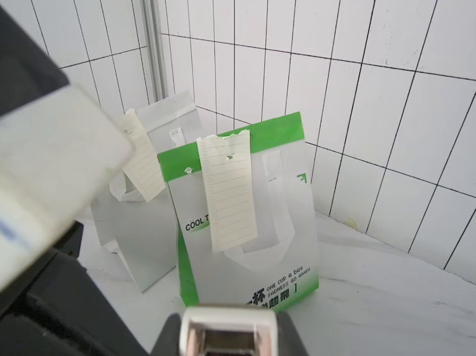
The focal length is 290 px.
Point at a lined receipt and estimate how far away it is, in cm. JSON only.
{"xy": [225, 152], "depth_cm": 35.6}
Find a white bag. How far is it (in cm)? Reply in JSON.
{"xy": [262, 273], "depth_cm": 39.4}
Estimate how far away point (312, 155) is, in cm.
60.5
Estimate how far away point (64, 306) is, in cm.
10.4
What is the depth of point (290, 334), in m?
0.08
